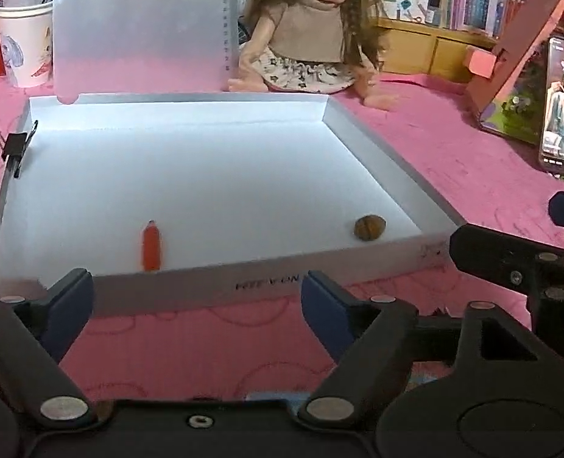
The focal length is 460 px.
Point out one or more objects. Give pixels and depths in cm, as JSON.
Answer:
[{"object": "binder clip", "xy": [14, 148], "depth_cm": 27.6}, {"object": "shallow white box", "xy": [379, 161], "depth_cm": 39.5}, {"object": "brown nut", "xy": [369, 226], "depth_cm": 31.8}]

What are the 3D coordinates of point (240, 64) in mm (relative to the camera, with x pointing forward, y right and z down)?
(516, -46, -196)

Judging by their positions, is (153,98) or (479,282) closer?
(479,282)

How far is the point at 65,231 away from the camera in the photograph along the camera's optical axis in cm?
27.0

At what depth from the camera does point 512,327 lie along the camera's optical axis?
0.287ft

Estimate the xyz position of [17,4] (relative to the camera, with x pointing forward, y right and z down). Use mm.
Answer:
(372, -271, -232)

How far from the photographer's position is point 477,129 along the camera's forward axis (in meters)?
0.573

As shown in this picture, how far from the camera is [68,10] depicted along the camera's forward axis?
1.366 feet

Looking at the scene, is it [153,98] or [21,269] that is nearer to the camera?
[21,269]

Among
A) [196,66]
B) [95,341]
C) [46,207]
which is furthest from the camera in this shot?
[196,66]

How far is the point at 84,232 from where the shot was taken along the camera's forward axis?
273 mm

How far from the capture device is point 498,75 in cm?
54.2

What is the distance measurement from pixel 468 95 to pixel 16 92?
2.001 feet

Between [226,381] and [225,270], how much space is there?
5.8cm

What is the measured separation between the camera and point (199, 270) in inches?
8.92

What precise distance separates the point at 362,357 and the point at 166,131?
35.1cm

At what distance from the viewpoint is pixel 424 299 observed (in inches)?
11.48

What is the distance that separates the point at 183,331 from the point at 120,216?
10.3 centimetres
